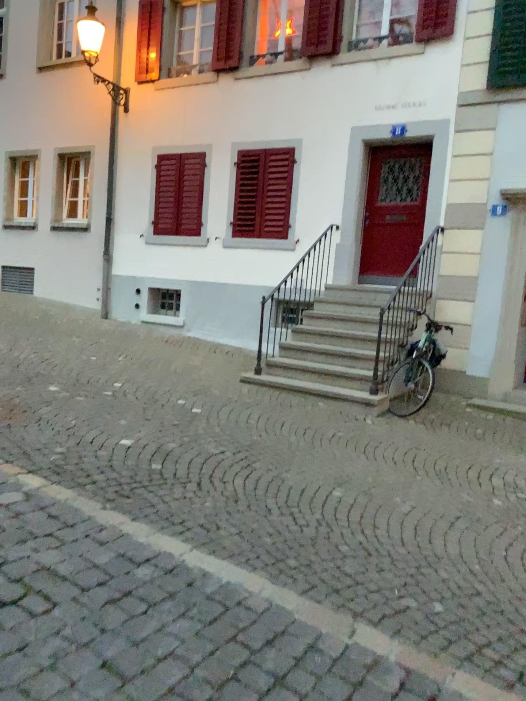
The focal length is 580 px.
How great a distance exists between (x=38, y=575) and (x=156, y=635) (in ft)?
2.03

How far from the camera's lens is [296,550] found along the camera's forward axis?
3.12 metres

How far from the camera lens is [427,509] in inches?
156

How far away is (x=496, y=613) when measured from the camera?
2.78m

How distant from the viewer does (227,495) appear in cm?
372

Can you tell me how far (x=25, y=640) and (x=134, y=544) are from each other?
2.88 ft

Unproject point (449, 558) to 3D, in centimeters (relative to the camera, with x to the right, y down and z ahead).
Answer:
(106, 122, 327)

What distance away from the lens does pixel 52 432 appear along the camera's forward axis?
4383 mm

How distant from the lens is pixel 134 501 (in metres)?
3.41

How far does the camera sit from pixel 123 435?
15.0ft

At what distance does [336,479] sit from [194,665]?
2400 mm

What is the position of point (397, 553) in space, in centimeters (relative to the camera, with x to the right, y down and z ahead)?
(76, 118, 326)

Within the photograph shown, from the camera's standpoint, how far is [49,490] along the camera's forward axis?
11.0ft

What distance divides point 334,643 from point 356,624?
0.21 m

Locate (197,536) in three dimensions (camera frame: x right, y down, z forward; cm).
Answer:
(-34, 103, 309)

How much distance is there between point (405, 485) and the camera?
438 cm
